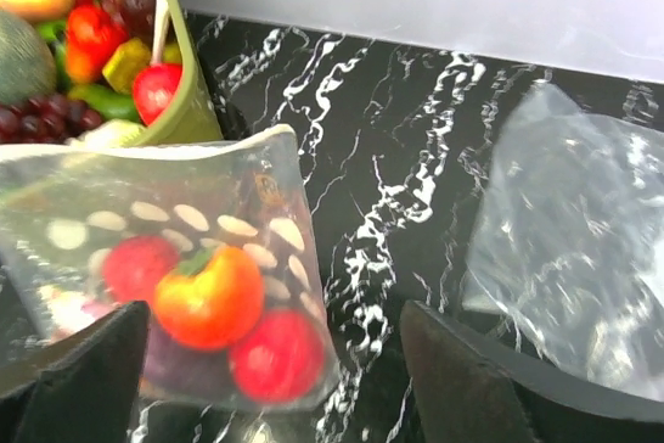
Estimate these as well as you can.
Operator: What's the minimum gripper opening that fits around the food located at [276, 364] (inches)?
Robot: 3.1
